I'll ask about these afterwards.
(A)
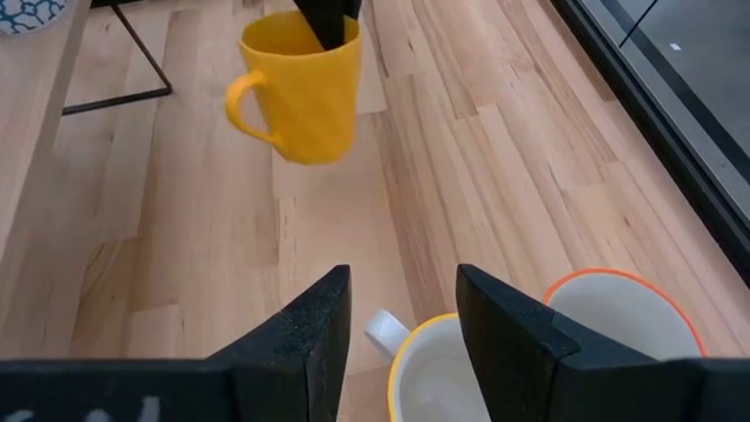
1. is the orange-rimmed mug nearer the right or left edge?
Right
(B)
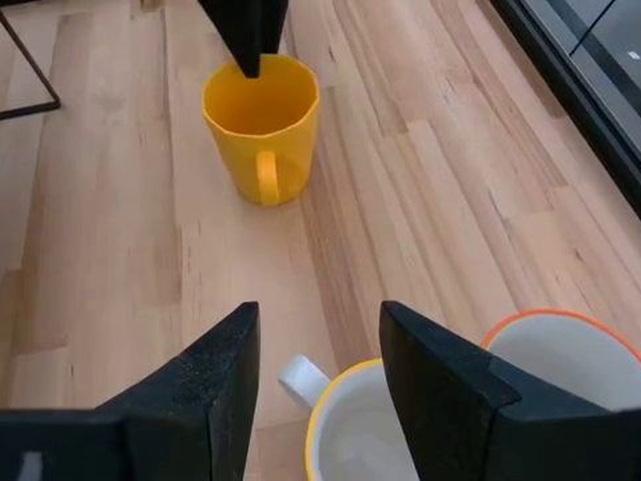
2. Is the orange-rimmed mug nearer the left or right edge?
Right
